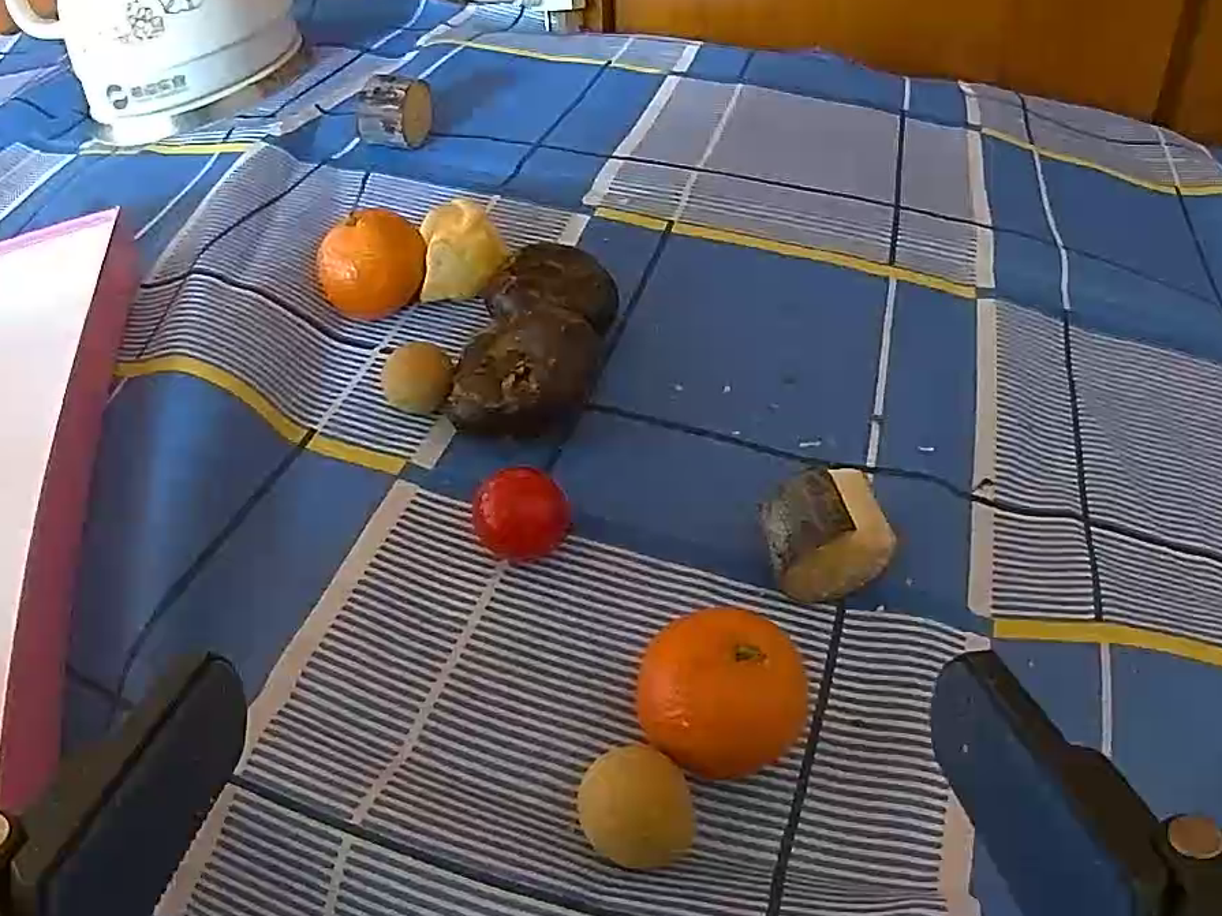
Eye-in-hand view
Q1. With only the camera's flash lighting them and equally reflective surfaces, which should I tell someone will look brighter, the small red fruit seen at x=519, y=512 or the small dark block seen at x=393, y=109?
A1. the small red fruit

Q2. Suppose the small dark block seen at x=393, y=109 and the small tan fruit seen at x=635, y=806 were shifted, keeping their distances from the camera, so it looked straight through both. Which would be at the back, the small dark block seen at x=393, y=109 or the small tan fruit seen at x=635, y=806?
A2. the small dark block

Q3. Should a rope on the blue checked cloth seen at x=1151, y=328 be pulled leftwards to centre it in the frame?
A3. yes

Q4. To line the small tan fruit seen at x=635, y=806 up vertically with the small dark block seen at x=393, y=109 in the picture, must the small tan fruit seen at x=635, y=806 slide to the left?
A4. yes

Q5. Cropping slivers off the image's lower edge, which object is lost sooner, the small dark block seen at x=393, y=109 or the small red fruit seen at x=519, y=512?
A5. the small red fruit

